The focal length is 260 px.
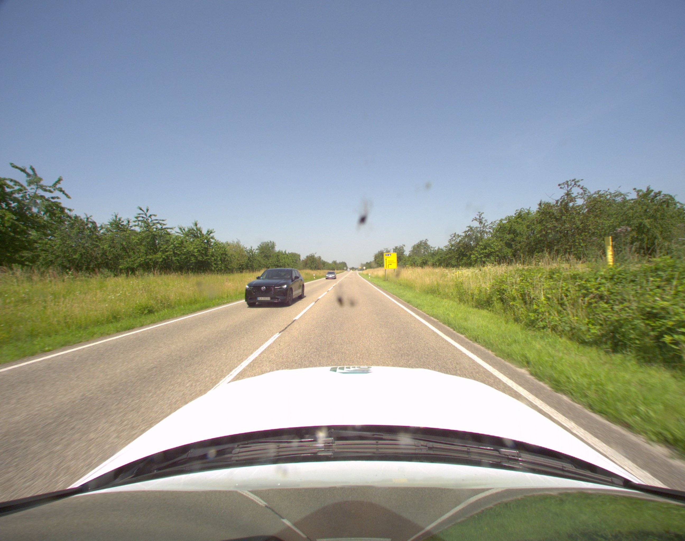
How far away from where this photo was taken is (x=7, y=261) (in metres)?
14.4

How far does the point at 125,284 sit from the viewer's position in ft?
40.6

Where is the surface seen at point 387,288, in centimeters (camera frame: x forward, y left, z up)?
(1979, -311, -149)

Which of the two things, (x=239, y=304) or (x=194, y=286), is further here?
(x=194, y=286)

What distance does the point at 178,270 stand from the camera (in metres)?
32.2

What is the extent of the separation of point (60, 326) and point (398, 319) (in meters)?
9.72

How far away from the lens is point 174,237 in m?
28.5

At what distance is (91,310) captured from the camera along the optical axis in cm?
801

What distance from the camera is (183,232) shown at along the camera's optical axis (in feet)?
102

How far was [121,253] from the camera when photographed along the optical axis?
21186 millimetres

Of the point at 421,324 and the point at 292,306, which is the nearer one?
the point at 421,324

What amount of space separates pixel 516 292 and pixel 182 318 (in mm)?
10604

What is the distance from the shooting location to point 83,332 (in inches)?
251

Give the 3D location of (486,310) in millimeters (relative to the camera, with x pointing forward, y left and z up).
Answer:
(8549, -4650, -1363)

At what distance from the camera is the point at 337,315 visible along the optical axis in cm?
890

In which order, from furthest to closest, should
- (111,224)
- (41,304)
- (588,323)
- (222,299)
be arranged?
1. (111,224)
2. (222,299)
3. (41,304)
4. (588,323)

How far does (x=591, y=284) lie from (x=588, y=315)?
0.81 meters

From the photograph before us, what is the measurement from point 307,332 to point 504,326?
4.75 metres

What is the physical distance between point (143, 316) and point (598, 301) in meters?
13.3

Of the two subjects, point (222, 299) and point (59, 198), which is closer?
point (222, 299)

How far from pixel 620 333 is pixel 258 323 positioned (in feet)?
26.4

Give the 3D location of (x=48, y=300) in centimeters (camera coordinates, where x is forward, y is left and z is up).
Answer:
(850, 990, -102)

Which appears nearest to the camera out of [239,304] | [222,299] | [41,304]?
[41,304]
